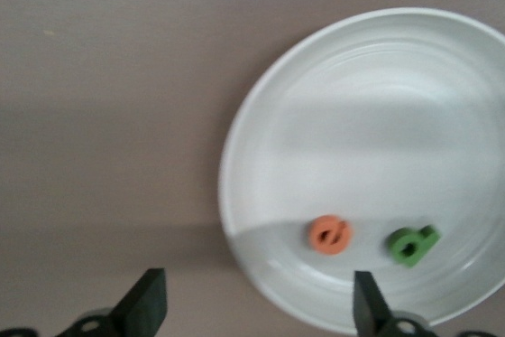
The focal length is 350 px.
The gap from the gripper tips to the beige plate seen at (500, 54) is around seventeen centimetres.
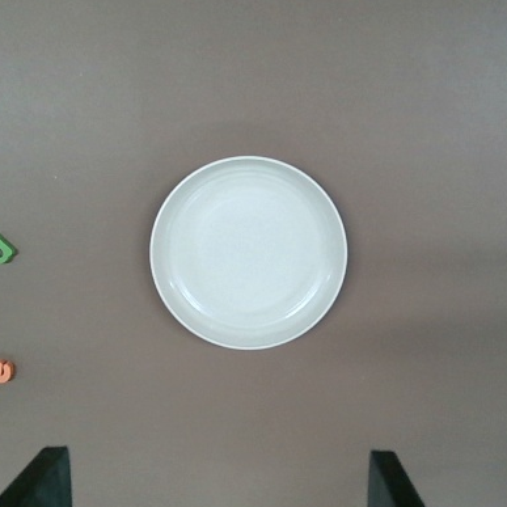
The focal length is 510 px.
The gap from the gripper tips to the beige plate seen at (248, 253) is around thirty-eight centimetres.
